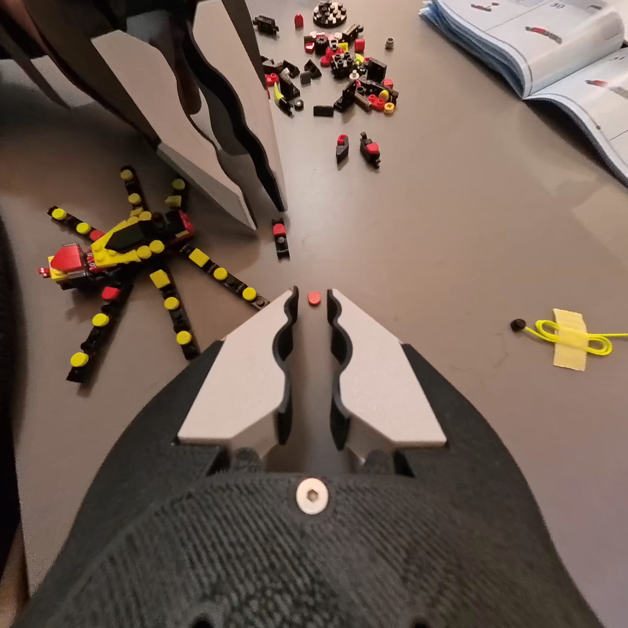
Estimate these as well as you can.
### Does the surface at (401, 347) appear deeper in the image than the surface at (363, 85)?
No.

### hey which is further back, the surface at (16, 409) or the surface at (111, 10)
surface at (16, 409)

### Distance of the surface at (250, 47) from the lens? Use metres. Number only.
0.142

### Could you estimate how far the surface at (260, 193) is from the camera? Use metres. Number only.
0.192

